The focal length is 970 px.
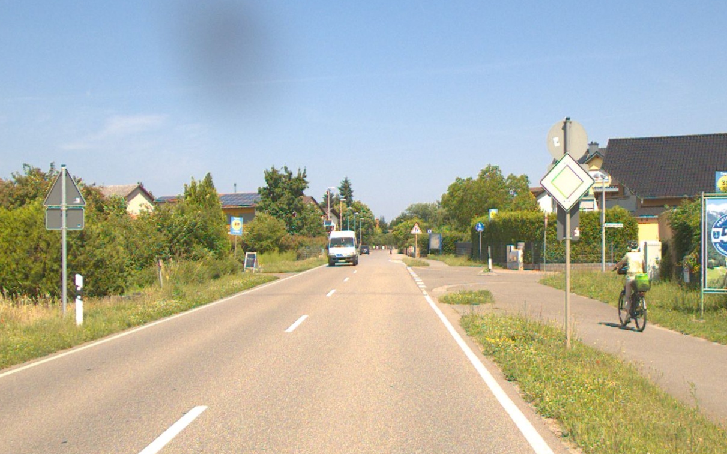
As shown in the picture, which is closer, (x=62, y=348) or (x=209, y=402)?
(x=209, y=402)

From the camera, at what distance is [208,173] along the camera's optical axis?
59.7m

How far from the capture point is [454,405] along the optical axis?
30.5 feet

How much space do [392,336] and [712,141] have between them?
52.5 m

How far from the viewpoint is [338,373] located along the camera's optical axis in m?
11.7

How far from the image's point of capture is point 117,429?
8264 mm

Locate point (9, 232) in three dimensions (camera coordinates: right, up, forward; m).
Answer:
(-11.15, -0.16, 31.04)

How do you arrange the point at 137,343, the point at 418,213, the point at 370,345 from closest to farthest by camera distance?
1. the point at 370,345
2. the point at 137,343
3. the point at 418,213

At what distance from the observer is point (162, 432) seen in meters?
8.03

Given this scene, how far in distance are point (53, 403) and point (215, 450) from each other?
10.4ft

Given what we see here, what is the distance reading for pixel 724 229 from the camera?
21969 millimetres

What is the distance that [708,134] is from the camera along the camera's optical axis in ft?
210

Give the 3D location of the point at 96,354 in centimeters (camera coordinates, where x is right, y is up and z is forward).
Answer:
(-397, -182, 1460)

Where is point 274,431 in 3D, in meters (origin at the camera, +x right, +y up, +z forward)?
(-0.74, -1.62, 8.08)

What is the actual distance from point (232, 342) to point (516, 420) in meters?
7.87

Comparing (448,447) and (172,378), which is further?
(172,378)

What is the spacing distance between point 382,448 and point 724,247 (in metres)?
16.8

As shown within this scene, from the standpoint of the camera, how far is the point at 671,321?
69.3ft

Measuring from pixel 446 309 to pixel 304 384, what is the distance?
43.8ft

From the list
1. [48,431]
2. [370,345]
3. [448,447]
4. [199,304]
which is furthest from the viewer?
[199,304]

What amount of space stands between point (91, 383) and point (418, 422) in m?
4.57

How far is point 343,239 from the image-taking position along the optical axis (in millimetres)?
70975

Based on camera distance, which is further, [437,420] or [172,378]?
[172,378]
